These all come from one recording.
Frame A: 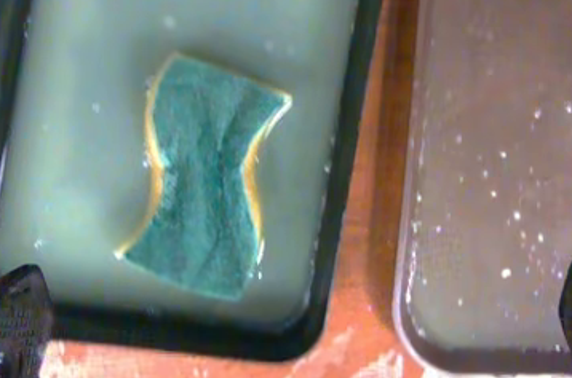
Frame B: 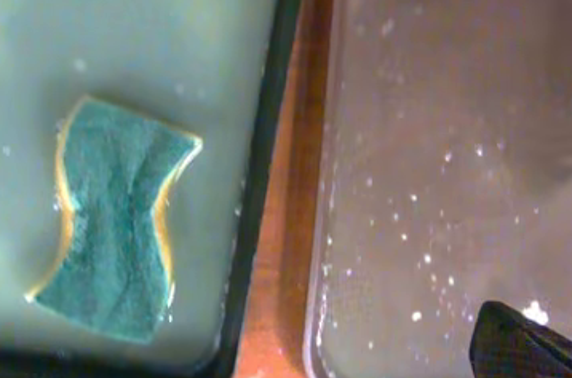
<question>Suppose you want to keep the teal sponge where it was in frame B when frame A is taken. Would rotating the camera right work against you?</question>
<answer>No</answer>
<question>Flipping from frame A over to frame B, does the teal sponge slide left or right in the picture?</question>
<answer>Left</answer>
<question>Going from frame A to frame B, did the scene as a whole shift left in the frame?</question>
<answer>Yes</answer>
